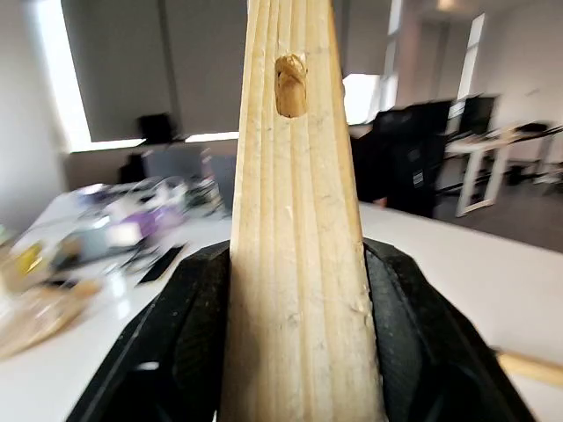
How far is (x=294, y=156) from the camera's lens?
9.2 cm

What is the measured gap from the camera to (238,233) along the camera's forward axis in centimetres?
8.4

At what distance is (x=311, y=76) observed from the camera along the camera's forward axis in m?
0.101

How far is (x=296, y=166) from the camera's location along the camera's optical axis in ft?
0.296

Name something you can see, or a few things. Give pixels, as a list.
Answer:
- dowel peg (532, 368)

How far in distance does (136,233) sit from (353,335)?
2.745 feet

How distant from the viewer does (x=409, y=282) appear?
62 millimetres

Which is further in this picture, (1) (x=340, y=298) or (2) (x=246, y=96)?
(2) (x=246, y=96)

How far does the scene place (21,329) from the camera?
1.456 ft

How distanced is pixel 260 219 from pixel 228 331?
0.034 m

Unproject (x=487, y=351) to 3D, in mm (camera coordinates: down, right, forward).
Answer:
(24, 38, 52)

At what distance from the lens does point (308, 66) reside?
0.335ft

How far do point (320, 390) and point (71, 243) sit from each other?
0.898 m

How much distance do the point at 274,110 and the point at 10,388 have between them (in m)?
0.547

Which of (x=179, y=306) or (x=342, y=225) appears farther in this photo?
(x=342, y=225)

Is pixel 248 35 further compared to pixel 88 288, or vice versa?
pixel 88 288

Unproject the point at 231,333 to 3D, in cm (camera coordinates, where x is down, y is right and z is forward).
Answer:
(2.9, -1.6, 7.2)

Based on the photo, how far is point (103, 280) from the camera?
0.642m
